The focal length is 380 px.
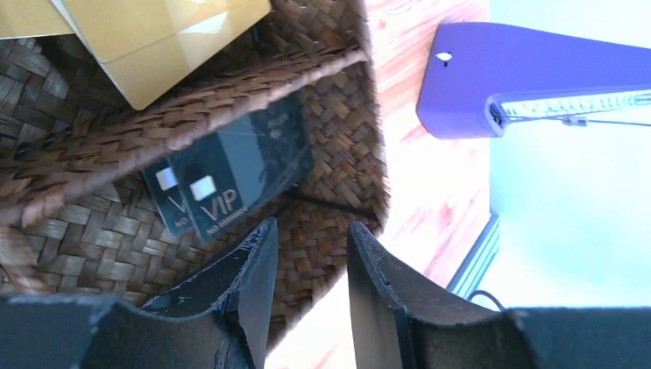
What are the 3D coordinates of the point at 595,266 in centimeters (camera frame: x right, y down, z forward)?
(45.4, 13.7, 64.4)

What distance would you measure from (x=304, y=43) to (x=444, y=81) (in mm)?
230

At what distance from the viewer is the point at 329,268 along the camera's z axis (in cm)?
18.6

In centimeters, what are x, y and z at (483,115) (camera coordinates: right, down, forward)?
(14.8, -6.5, 35.8)

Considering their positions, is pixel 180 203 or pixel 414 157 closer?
pixel 180 203

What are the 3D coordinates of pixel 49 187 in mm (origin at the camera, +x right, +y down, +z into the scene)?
(-68, 1, 90)

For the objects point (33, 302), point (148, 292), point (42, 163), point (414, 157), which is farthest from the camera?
point (414, 157)

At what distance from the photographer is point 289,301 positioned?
0.562 feet

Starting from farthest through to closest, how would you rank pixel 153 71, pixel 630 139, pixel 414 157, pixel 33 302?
pixel 630 139 → pixel 414 157 → pixel 153 71 → pixel 33 302

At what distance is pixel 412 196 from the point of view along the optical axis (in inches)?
16.12

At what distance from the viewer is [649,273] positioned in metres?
0.60

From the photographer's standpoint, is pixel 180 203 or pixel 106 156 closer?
pixel 106 156

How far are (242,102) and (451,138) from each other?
351 millimetres

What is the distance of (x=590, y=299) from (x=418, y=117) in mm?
546

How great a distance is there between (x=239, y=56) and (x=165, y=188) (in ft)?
0.28

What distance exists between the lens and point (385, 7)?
31.6 centimetres

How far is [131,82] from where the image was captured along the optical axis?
13.6 cm

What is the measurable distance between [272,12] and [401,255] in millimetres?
297

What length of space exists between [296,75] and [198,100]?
3.8 cm

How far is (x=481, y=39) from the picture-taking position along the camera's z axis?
368 millimetres

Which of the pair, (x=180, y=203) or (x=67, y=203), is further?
(x=180, y=203)

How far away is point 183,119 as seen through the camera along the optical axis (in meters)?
0.12

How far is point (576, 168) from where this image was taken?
0.58 m
